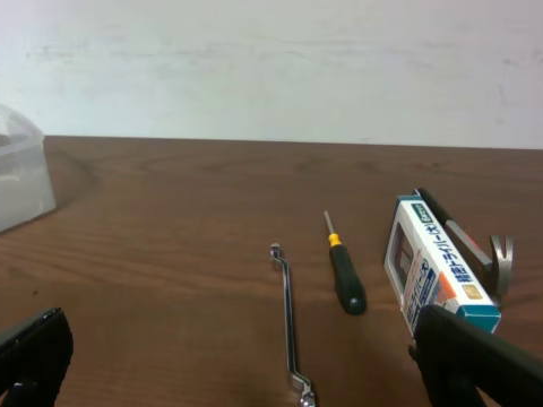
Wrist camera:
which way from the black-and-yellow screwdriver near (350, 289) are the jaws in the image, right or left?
left
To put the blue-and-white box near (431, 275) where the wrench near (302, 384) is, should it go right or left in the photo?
left
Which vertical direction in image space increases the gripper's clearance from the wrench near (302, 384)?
up
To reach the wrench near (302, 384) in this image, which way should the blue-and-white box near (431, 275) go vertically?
down
